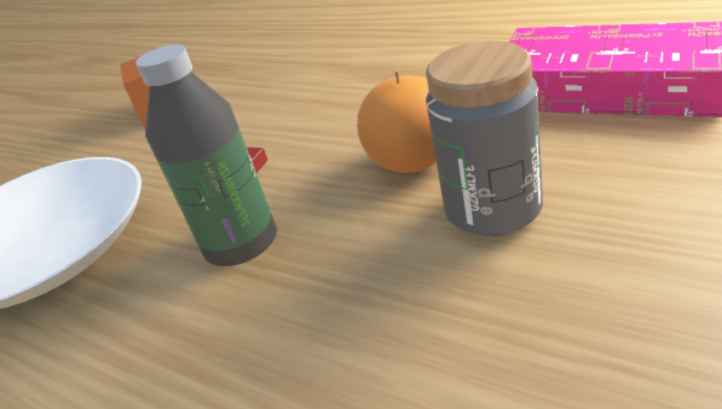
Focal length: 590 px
<question>Which is nearer to the camera, would you say: the bottle at column 204, row 160 or the bowl at column 22, row 237?</question>
<answer>The bottle</answer>
<question>distance from the bottle at column 204, row 160 to the bowl at column 22, row 237? Roughly is fine. Don't use digits.</question>
<answer>Nine inches</answer>
<question>Which lies at a shorter distance from the camera: the box at column 630, row 68 or the jar at column 486, row 136?</question>
<answer>The jar</answer>
<question>The surface at column 451, row 65 is how far from the camera? Roughly is fine. Don't use digits.</question>
<answer>Thirteen inches</answer>
<question>In terms of distance from the camera, does the surface at column 212, row 208 exceed the surface at column 97, row 207?</question>
<answer>Nope</answer>
<question>How far off is the box at column 630, row 68 from the jar at column 486, row 136? Roughly is fine. Don't use digits.</question>
<answer>Seven inches</answer>
